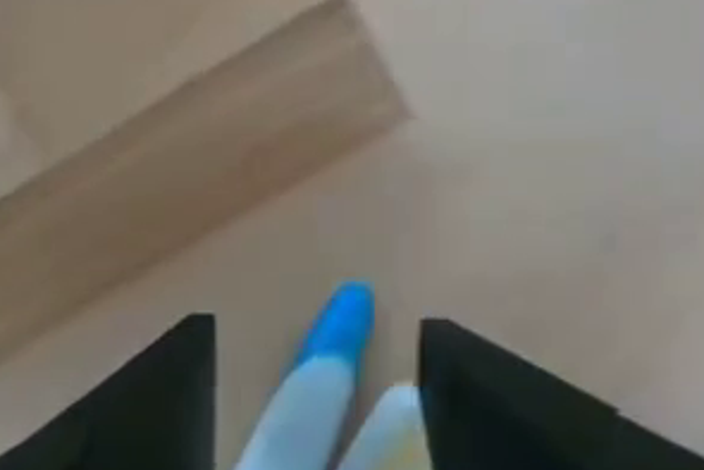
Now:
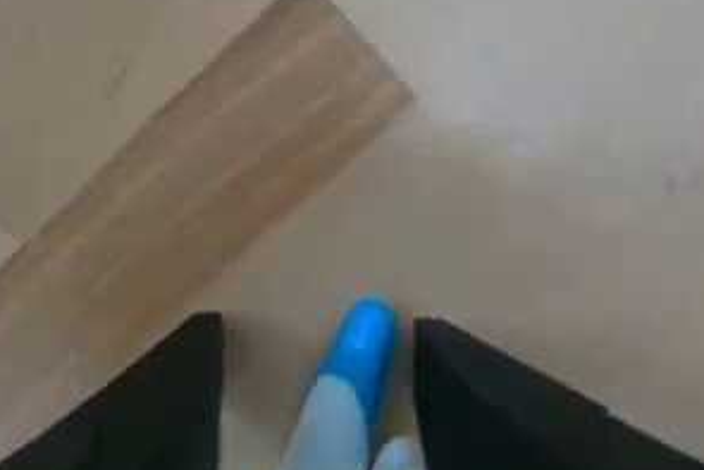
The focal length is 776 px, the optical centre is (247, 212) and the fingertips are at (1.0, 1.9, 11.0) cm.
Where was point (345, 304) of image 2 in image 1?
[329, 288]
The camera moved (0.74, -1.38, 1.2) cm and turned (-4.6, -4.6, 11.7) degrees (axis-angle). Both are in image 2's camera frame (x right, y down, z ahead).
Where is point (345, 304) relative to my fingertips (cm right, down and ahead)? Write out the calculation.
Match in image 1: (329, 288)
Lens distortion: small
With the camera's turn undone = (329, 288) rotated by (4.6, 4.6, -11.7) degrees = (399, 202)
Parallax in y = 202 - 304 = -102 px
Pixels from centre = 202 - 212 = -10 px
Depth = (focal length * move down - pixels from centre * move ahead) / parallax = (776 * (-1.38) - (-10) * 1.2) / (-102) = (-1070.88 - (-12)) / (-102) = -1058.88 / (-102) = 10.4 cm
Right of the camera = (x - centre x) * depth / focal length = (345 - 247) * 10.4 / 776 = 1.3 cm
Down from the camera = (y - centre y) * depth / focal length = (304 - 212) * 10.4 / 776 = 1.2 cm
Offset = (right, down, depth) - fingertips = (1.3, 1.2, 10.4) - (1.0, 1.9, 11.0) = (0.3, -0.7, -0.6) cm
Between the fingers? yes
